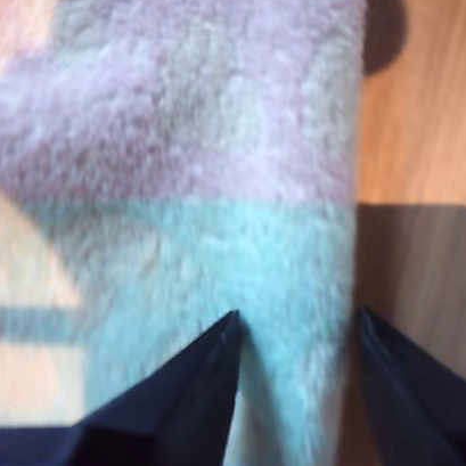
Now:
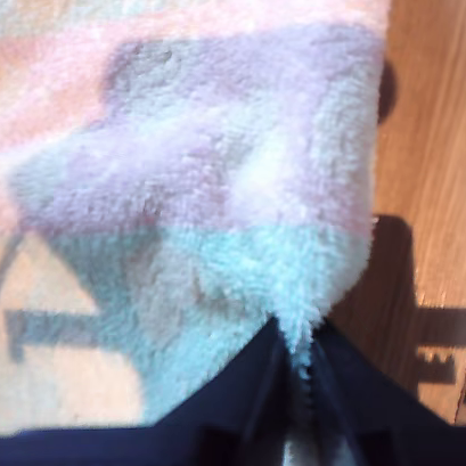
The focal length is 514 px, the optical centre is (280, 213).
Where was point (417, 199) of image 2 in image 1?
[428, 155]
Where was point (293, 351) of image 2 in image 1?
moved
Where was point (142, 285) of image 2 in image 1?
[103, 261]
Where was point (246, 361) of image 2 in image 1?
on the gripper
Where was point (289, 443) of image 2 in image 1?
moved
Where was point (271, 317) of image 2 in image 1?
moved
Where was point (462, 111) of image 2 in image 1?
out of view
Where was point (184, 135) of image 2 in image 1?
[143, 78]
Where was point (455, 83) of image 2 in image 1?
out of view
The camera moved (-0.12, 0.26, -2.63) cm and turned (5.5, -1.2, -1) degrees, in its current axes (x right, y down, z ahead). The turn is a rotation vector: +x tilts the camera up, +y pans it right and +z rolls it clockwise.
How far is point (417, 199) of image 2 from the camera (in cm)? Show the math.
Same point in image 1: (428, 155)
Lens distortion: small
With the camera's turn undone = (428, 155) rotated by (-5.5, 1.2, 1) degrees = (439, 207)
Shift in x = 439 − 417 = 22 px
Pixels from centre = 439 − 280 = 159 px
Depth = (focal length × move right − pixels from centre × move ahead) / shift = (514 × (-0.12) − 159 × (-2.63)) / 22 = (-61.68 − (-418.17)) / 22 = 356.49 / 22 = 16.2 cm
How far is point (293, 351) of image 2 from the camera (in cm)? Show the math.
Same point in image 1: it moved, so can't triangulate
Depth by eye ≈ 11.5 cm
